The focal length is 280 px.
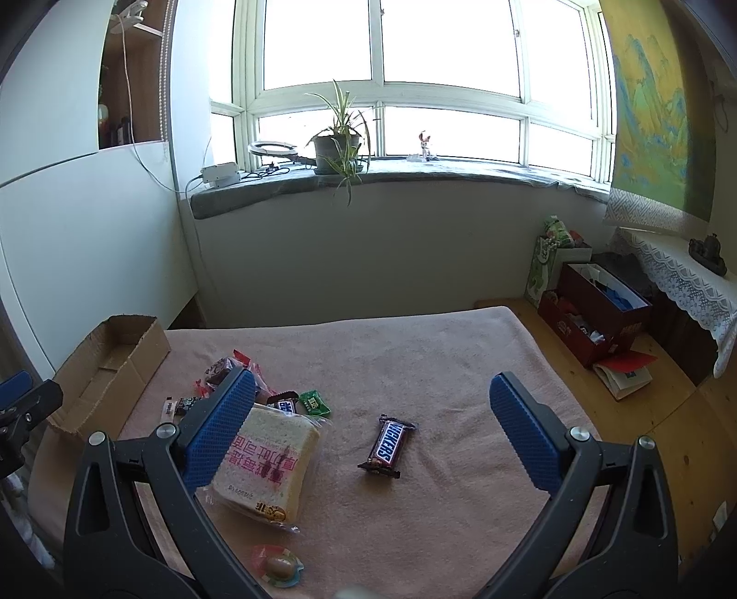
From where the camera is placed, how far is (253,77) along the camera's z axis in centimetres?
109.4

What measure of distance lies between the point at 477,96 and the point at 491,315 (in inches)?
56.72

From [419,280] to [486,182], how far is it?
370 millimetres

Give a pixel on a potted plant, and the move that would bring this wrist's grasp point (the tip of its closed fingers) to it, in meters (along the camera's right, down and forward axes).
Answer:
[338,143], offset (-0.087, -0.443, 0.575)

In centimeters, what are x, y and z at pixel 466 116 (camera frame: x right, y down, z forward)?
(54.4, -98.2, 131.9)

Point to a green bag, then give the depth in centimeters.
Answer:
(545, 262), 81.5 centimeters

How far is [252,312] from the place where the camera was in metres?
0.878

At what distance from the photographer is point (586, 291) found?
2.176 ft

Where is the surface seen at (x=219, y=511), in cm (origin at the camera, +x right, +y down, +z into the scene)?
(-14.3, 21.0, 17.9)

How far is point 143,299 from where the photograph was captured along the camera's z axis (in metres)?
0.561

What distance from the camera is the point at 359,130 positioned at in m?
0.741

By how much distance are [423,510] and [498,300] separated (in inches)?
34.59

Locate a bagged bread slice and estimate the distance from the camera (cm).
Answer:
(270, 466), 20.1 cm

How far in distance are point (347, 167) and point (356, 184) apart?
0.134 meters

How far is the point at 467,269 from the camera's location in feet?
2.886

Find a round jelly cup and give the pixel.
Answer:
(276, 564)

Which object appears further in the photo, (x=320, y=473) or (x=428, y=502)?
(x=320, y=473)

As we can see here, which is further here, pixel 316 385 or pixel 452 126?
pixel 452 126

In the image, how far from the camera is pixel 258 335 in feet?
1.407

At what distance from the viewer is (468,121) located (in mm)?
1333

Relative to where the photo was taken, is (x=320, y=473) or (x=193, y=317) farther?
(x=193, y=317)
